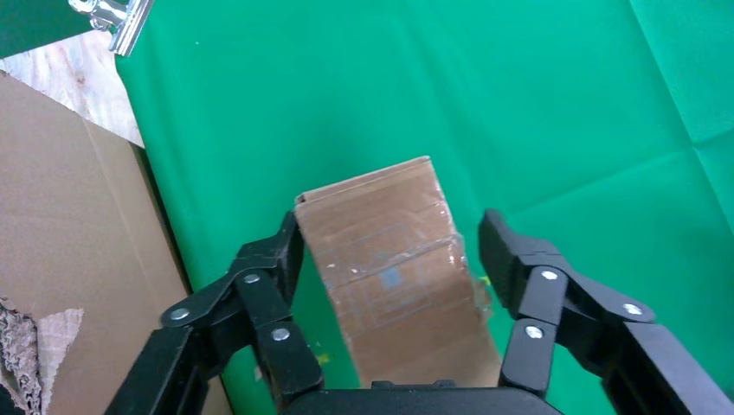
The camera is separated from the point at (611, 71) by 413 mm.
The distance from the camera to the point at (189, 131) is 356 mm.
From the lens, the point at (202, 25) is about 355 mm away.
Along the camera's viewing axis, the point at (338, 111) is 371 mm out.
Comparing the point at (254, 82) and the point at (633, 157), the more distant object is the point at (633, 157).
